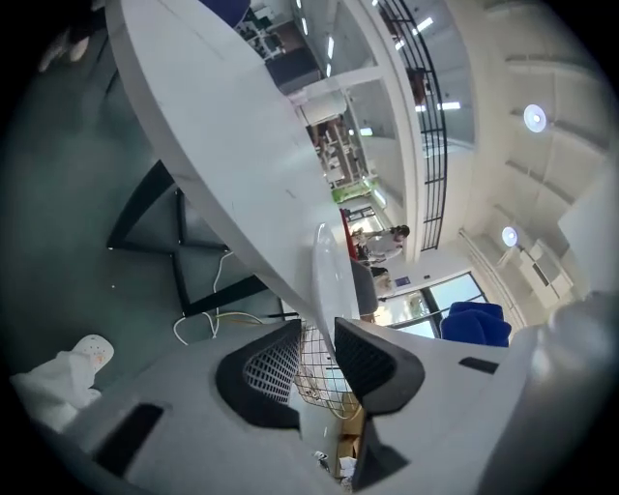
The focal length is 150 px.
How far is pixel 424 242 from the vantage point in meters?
4.415

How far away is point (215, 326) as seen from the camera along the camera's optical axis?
694 millimetres

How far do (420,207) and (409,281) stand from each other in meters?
2.358

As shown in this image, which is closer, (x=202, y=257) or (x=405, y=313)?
(x=202, y=257)

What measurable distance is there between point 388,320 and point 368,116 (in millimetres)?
6315

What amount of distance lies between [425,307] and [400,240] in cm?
312.6

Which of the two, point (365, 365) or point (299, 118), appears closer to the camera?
point (365, 365)

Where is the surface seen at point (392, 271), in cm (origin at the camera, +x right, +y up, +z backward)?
(268.1, -82.8, -470.3)

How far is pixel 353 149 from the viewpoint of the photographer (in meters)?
2.685

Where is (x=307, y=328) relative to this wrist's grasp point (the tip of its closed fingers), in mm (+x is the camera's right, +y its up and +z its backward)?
(-40, -303, -487)

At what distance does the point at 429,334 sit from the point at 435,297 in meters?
1.204

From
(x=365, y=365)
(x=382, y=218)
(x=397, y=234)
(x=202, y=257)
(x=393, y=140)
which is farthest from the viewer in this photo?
(x=382, y=218)

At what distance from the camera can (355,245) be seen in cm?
203.1

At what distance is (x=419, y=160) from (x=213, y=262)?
3.956m

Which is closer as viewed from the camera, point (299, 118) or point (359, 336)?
point (359, 336)

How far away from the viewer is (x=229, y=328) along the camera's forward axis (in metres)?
0.770

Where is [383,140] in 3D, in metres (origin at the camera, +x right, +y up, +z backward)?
(1.921, 2.980, -3.348)

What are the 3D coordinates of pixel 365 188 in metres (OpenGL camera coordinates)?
(0.226, 0.265, -0.612)

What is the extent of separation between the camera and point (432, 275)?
3.977 meters

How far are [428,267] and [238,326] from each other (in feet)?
18.058

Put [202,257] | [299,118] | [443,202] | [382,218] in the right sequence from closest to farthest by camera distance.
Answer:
[299,118] → [202,257] → [443,202] → [382,218]

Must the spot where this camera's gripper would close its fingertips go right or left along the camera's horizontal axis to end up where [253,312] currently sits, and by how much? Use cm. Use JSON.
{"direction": "left", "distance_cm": 47.3}

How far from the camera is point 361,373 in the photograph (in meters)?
0.139

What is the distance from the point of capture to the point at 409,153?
8.305 feet

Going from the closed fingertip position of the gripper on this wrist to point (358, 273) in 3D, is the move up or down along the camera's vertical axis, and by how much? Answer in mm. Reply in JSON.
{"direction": "down", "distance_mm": 73}

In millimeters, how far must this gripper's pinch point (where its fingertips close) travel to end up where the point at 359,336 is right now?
66

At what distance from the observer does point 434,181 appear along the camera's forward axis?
305.0 centimetres
